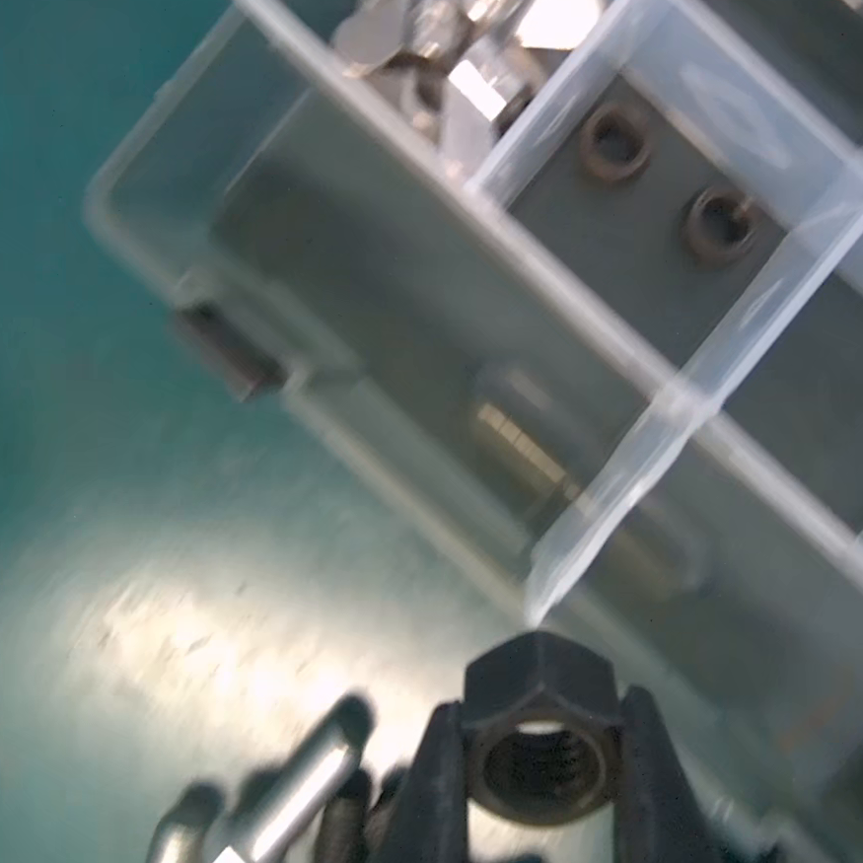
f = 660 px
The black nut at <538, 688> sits 3 inches from the camera.
